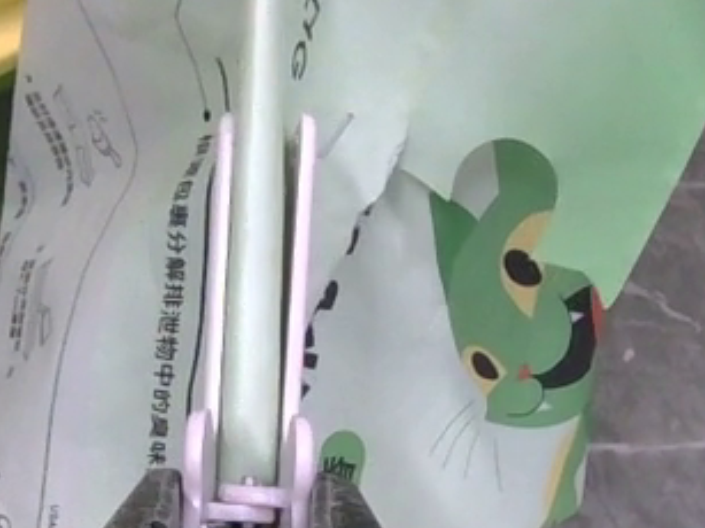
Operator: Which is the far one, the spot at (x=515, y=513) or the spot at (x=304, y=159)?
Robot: the spot at (x=515, y=513)
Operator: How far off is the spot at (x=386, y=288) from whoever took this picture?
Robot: about 21.9 cm
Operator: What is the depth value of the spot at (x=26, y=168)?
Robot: about 26.3 cm
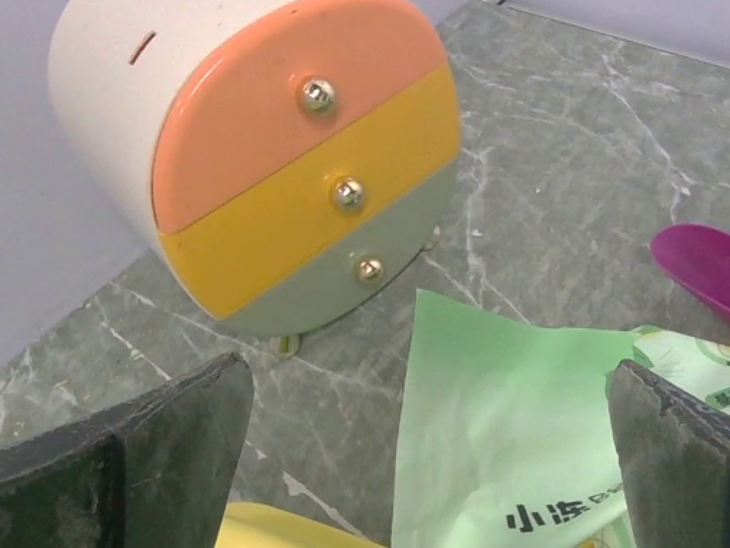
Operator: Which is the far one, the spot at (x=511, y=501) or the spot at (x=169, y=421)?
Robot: the spot at (x=511, y=501)
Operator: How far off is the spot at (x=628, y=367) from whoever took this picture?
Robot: about 12.8 cm
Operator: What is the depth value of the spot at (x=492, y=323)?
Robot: about 26.8 cm
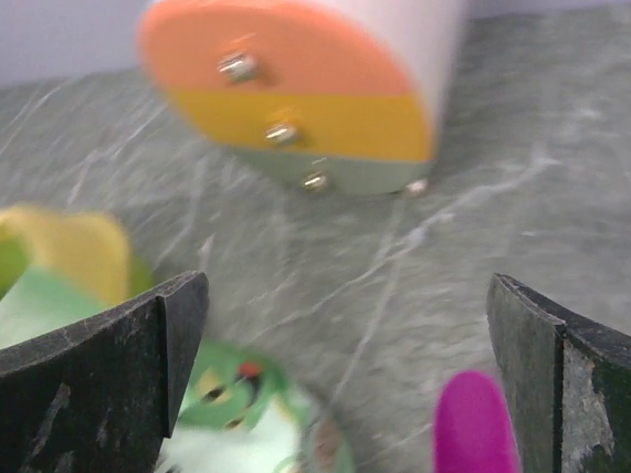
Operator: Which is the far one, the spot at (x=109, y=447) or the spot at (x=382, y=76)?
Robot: the spot at (x=382, y=76)
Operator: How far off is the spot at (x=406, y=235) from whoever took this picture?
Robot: about 45.9 cm
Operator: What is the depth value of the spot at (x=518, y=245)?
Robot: about 41.4 cm
